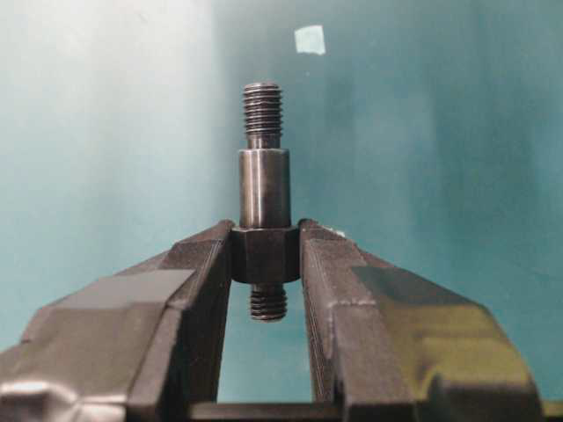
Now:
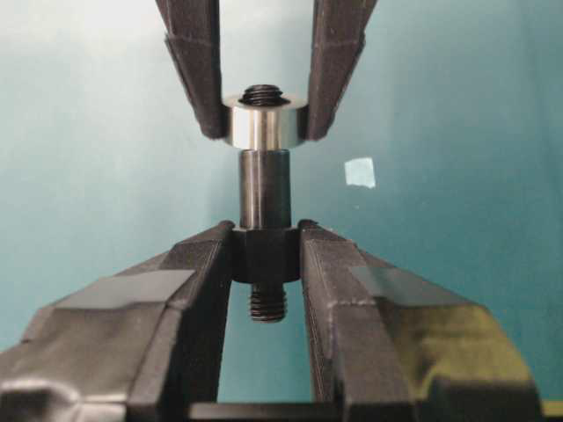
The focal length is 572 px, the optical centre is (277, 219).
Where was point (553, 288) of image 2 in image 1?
[495, 141]
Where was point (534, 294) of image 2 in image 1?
[476, 148]
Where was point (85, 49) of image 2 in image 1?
out of view
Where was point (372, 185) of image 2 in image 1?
[322, 51]
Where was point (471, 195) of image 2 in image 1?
[418, 57]
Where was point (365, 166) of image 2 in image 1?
[315, 34]
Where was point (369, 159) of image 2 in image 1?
[319, 27]
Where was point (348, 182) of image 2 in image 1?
[299, 49]
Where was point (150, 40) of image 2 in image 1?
out of view
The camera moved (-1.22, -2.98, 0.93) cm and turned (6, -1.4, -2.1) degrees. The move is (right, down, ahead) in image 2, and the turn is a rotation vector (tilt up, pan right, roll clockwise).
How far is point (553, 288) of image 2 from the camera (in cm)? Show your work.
Same point in image 1: (495, 141)
Lens distortion: small
Corrected for the turn = (495, 141) rotated by (-6, 1.4, 2.1) degrees = (511, 209)
Disparity in y = 209 - 288 = -79 px
Pixels from centre = 209 - 219 = -10 px
Depth = (focal length * move down - pixels from centre * move ahead) / disparity = (572 * (-2.98) - (-10) * 0.93) / (-79) = (-1704.56 - (-9.3)) / (-79) = -1695.26 / (-79) = 21.5 cm
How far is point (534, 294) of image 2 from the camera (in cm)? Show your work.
Same point in image 1: (476, 148)
Lens distortion: small
Corrected for the turn = (476, 148) rotated by (-6, 1.4, 2.1) degrees = (492, 215)
Disparity in y = 215 - 294 = -79 px
Pixels from centre = 215 - 219 = -4 px
Depth = (focal length * move down - pixels from centre * move ahead) / disparity = (572 * (-2.98) - (-4) * 0.93) / (-79) = (-1704.56 - (-3.72)) / (-79) = -1700.84 / (-79) = 21.5 cm
